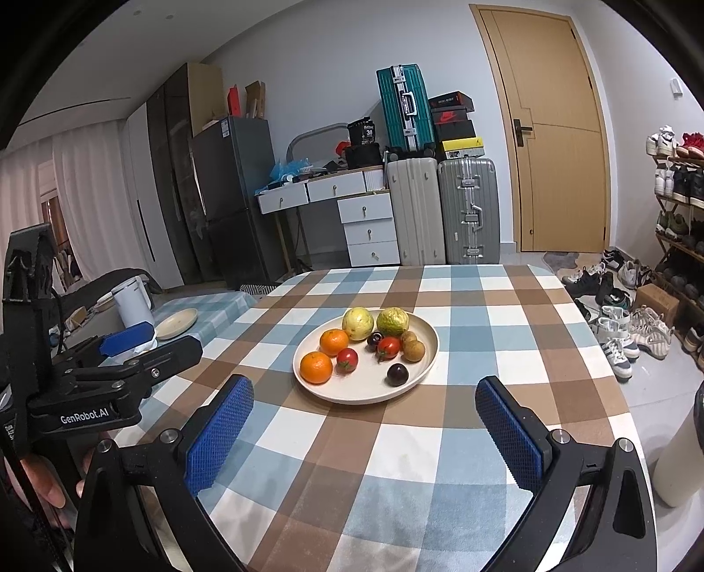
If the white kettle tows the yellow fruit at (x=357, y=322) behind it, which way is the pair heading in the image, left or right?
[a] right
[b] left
[b] left
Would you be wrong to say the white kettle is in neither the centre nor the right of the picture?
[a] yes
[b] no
[b] no
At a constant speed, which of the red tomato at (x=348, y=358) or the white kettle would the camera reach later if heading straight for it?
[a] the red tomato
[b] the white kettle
[b] the white kettle
